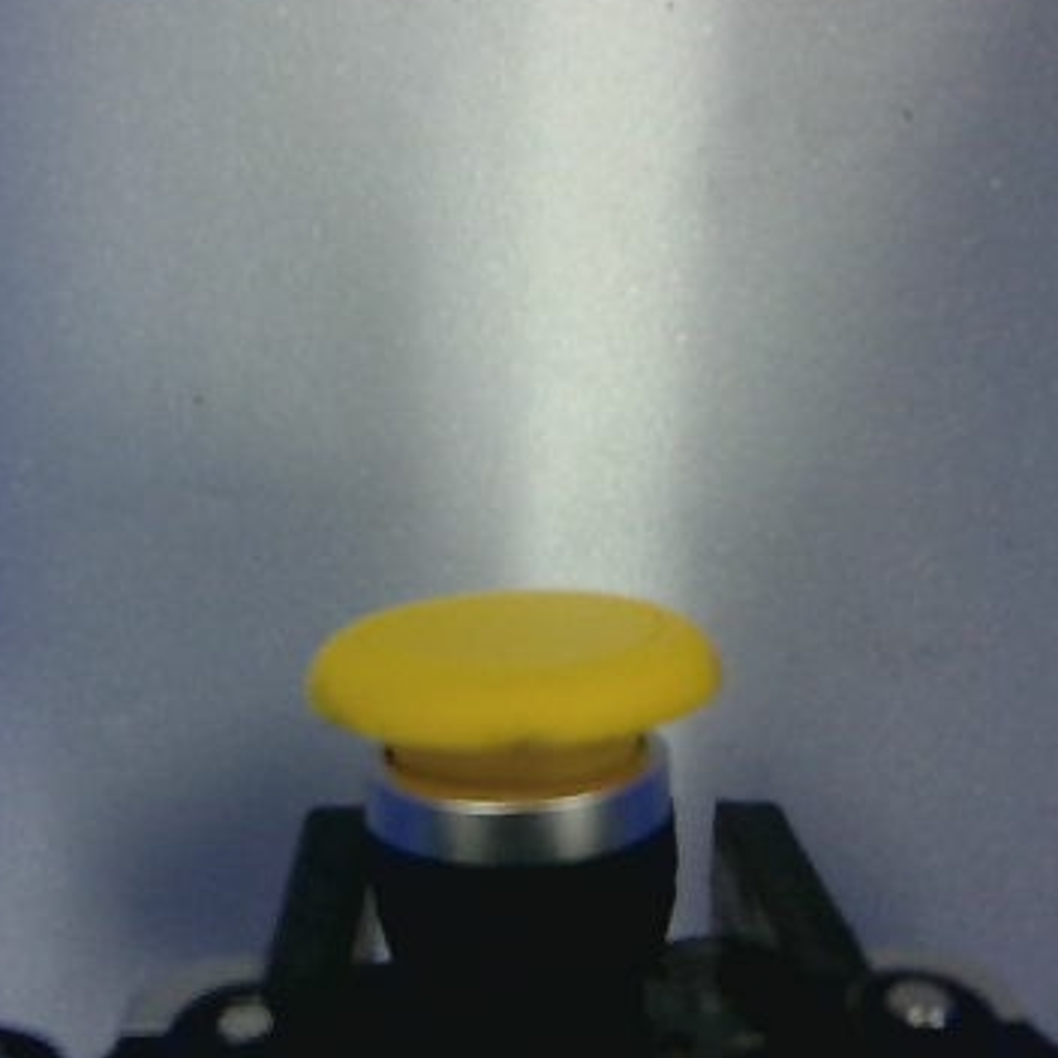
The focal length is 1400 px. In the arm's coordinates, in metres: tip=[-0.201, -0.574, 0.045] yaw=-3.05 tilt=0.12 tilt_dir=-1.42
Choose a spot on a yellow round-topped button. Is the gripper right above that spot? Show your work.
Yellow round-topped button: pixel (488, 689)
Going straight down, the gripper lands at: (541, 890)
Gap right in the picture ≈ -0.006 m
Gap up in the picture ≈ 0.027 m
Picture right, in the arm's axes = (cos(yaw), sin(yaw)) = (cos(-3.05), sin(-3.05)) = (-0.996, -0.091)
Picture up, in the arm's axes = (-sin(yaw), cos(yaw)) = (0.091, -0.996)
Move = gap right × picture right + gap up × picture up = -0.006 × (-0.996, -0.091) + 0.027 × (0.091, -0.996) = (0.008, -0.026) m
Target = tip + move = (-0.201, -0.574) + (0.008, -0.026) = (-0.193, -0.600) m
Length of the move = √(0.008² + (-0.026)²) = 0.027 m
Lined up (within 0.02 m)? 0.027 ≥ 0.02, so no
